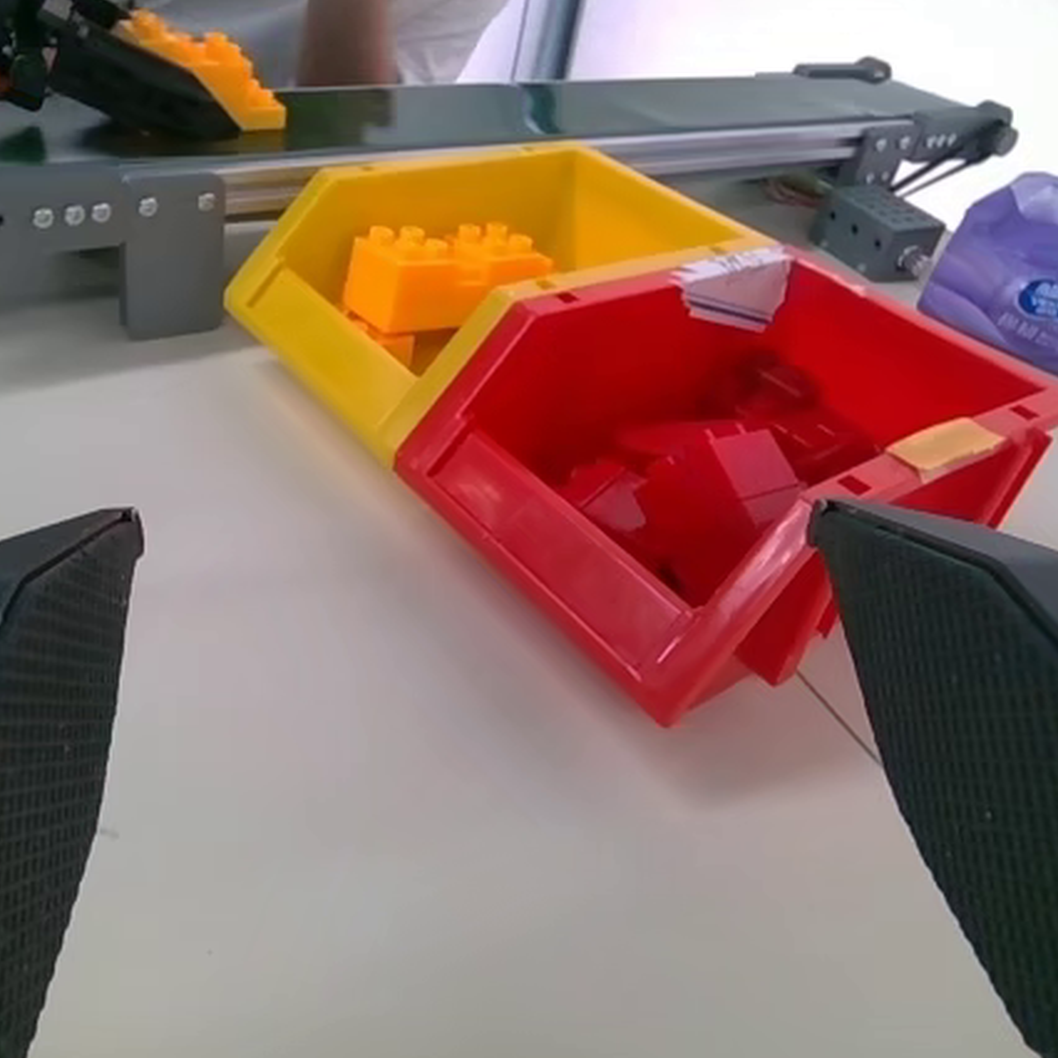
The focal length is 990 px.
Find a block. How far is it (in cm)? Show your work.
Pixel: (212, 55)
Endpoints: (137, 11), (284, 121)
Size in the image = √((284 − 137)² + (121 − 11)²) = 184 px
Real size ≈ 7.5 cm
Depth = focal length × real size ÷ size in the image = 990 × 7.5 ÷ 184 = 40.4 cm
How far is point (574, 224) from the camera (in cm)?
44.8
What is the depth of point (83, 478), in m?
0.33
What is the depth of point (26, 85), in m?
0.39
